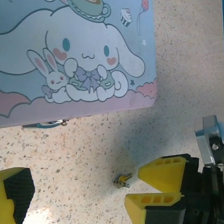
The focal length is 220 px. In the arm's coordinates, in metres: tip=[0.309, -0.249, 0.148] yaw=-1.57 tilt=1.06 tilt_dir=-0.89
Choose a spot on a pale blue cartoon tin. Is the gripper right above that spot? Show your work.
Pale blue cartoon tin: at (39, 46)
Spot straight below the gripper: (0, 152)
Gap right in the picture ≈ -0.013 m (as if seen from straight overhead; perspective puts the point's pixel right of the landing spot)
Gap up in the picture ≈ 0.066 m
Picture right, in the arm's axes = (cos(yaw), sin(yaw)) = (cos(-1.57), sin(-1.57)) = (0.001, -1.000)
Picture up, in the arm's axes = (-sin(yaw), cos(yaw)) = (1.000, 0.001)
Move = gap right × picture right + gap up × picture up = -0.013 × (0.001, -1.000) + 0.066 × (1.000, 0.001) = (0.066, 0.013) m
Goal = tip + move = (0.309, -0.249) + (0.066, 0.013) = (0.375, -0.236) m
Length of the move = √(0.066² + 0.013²) = 0.067 m
Lined up (within 0.02 m)? 0.067 ≥ 0.02, so no
